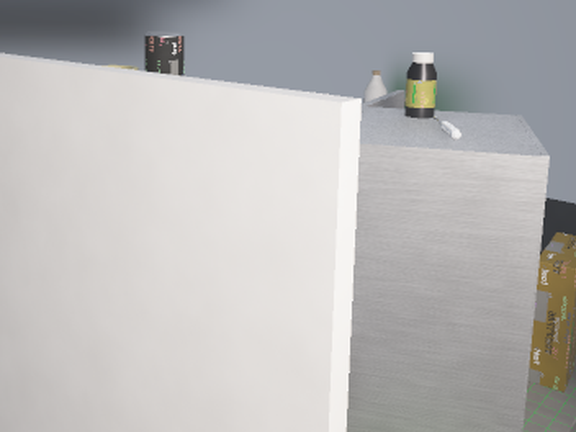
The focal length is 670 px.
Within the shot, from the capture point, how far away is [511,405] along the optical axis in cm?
85.7

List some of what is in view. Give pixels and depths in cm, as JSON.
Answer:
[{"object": "box", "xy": [560, 310], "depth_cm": 105.6}, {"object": "can", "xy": [166, 53], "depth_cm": 120.0}, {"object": "bottle", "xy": [421, 87], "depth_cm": 96.0}]

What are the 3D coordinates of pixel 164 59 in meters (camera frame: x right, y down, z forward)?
(-0.228, -0.289, 1.203)

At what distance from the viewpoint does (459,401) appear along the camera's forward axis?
87.1 centimetres

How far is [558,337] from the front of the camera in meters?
1.069

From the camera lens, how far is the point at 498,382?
0.851m

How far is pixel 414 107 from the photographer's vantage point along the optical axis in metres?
0.972

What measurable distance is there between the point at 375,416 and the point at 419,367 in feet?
0.299

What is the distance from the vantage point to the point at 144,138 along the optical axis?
0.473 m

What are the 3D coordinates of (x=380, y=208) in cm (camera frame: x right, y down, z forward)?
(10.9, -1.2, 81.7)

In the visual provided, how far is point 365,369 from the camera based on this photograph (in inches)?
34.86

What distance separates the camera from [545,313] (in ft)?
3.506

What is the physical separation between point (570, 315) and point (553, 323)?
2.8 cm
